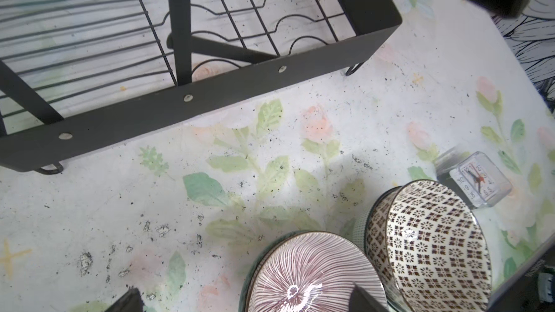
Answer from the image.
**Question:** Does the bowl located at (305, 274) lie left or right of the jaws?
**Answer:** Right

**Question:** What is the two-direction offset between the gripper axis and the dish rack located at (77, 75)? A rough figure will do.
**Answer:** 17 cm to the left / 8 cm up

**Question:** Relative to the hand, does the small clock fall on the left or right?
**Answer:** Right

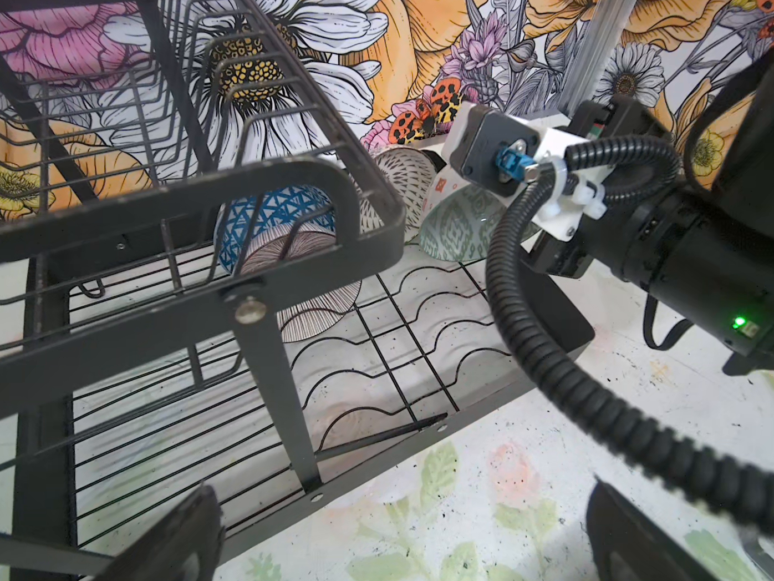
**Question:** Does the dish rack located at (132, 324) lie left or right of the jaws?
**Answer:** Left

